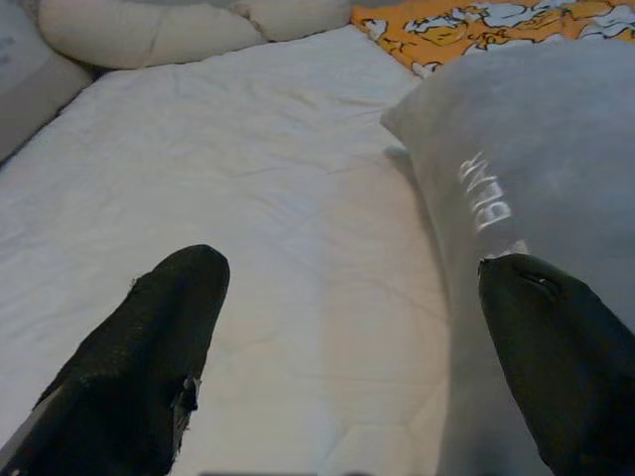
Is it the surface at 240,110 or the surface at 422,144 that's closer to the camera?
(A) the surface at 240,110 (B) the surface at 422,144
B
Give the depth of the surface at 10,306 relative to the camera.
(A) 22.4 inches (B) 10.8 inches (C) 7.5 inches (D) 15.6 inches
D
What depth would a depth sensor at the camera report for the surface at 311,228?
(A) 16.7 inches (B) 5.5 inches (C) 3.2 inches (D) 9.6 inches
A
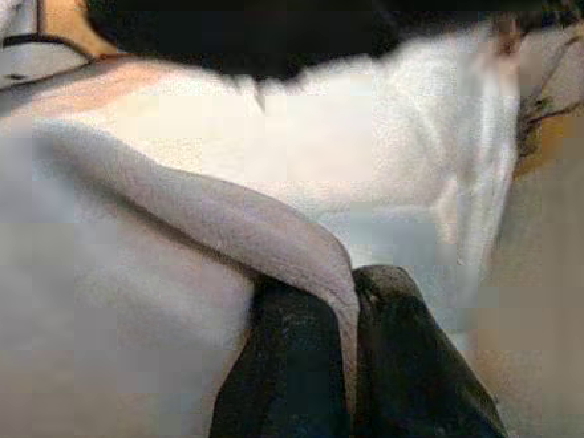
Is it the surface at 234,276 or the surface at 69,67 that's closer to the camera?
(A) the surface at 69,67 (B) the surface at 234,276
B
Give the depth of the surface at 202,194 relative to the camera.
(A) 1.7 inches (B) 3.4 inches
B
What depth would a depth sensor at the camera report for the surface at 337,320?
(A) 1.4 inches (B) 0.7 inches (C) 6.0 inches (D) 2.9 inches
D
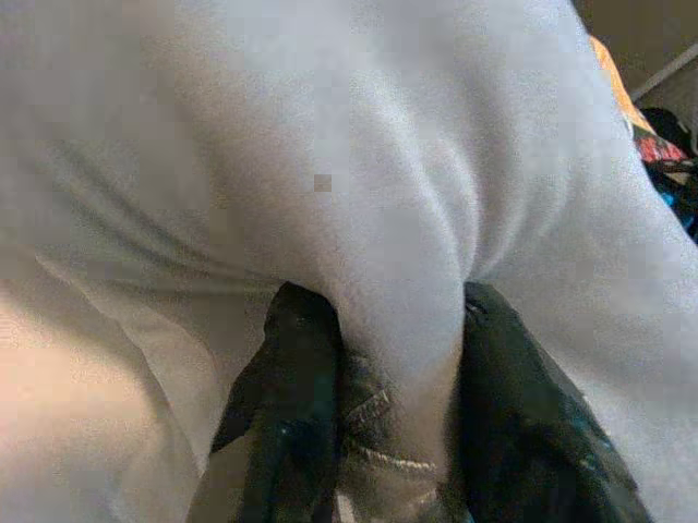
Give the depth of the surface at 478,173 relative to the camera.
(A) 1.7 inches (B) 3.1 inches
B
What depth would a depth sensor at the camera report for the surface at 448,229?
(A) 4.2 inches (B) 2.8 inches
B
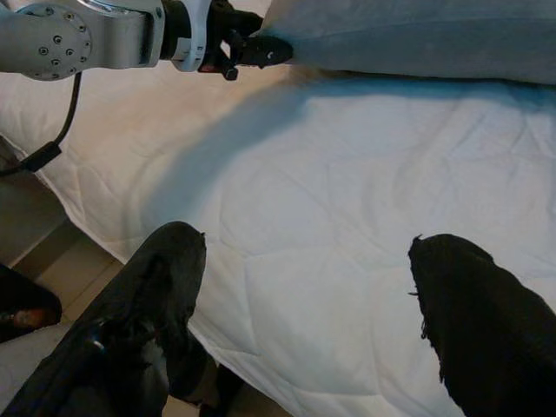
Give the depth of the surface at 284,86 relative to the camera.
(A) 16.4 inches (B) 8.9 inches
A
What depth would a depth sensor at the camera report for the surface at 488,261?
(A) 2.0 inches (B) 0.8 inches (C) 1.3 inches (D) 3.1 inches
D
